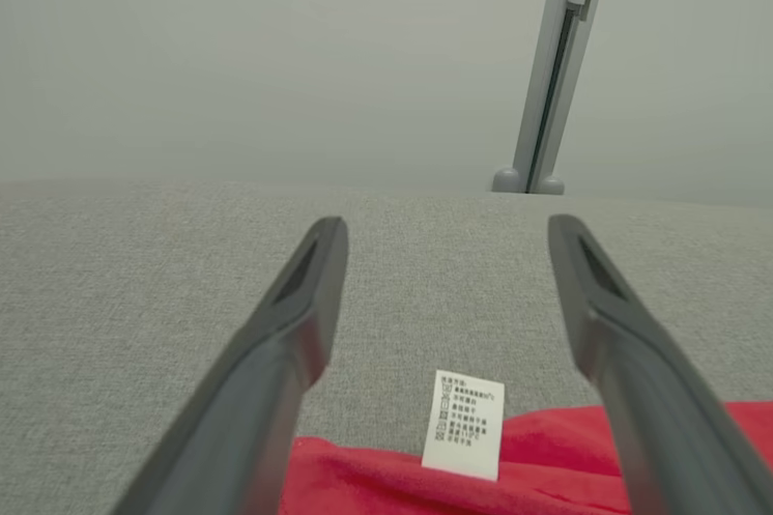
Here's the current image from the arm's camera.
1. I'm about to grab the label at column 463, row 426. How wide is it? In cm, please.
Approximately 2.6 centimetres.
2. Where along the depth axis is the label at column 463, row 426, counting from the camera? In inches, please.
Approximately 6.9 inches.
